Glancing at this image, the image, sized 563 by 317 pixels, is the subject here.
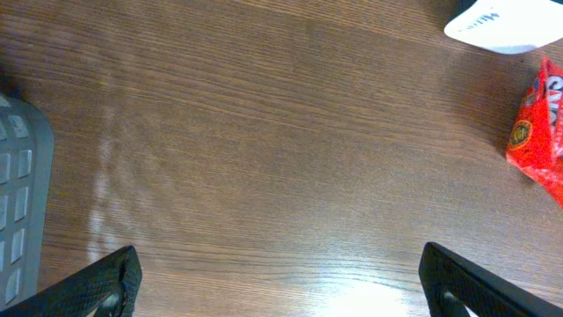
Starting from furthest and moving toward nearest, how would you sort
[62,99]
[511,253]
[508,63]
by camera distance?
[511,253], [508,63], [62,99]

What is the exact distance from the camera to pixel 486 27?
256 millimetres

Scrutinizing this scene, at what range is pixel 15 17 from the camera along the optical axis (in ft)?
0.84

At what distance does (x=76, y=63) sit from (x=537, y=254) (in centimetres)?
54.4

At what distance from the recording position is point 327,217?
1.014 feet

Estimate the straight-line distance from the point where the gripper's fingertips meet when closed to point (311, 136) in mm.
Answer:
210

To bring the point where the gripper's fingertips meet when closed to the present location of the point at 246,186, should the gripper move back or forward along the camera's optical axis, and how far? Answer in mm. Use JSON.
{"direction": "forward", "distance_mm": 201}

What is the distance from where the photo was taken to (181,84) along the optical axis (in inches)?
10.89

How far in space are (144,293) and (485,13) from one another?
1.384 feet

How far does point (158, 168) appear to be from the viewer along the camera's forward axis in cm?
28.6

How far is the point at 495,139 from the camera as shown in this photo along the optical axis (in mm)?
313

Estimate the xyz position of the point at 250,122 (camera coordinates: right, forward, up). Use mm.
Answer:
(-33, 288, 37)

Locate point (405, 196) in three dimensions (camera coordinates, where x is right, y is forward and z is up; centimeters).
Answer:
(13.5, 31.3, -4.1)

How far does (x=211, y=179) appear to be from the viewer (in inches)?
11.51

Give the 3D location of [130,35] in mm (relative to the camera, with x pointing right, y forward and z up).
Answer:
(-143, 266, 116)

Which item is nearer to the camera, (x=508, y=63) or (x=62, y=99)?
(x=62, y=99)

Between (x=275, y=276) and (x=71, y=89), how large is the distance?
278 millimetres

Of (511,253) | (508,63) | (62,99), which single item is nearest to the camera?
(62,99)

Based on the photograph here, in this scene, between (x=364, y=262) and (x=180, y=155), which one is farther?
(x=364, y=262)

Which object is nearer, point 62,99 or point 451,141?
point 62,99

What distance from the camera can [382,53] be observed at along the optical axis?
0.29m

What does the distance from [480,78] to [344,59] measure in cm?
15.1

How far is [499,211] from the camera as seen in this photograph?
326 millimetres

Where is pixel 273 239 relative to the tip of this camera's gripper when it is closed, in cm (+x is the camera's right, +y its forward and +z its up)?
(-0.9, 21.2, -5.2)

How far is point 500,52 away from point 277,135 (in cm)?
25.1

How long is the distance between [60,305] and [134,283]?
0.101 feet

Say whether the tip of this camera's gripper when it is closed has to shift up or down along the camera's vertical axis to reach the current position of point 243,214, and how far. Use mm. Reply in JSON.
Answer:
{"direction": "down", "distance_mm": 24}
